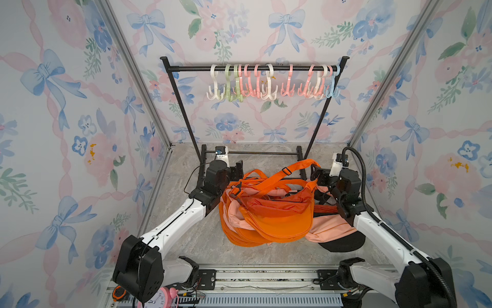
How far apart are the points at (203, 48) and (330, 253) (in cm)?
104.9
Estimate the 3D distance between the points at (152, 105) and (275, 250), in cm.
95.6
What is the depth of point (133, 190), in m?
0.912
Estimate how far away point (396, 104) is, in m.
0.902
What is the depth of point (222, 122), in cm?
115.4
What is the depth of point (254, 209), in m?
0.746
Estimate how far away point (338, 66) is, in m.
0.671
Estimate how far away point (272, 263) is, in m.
0.806
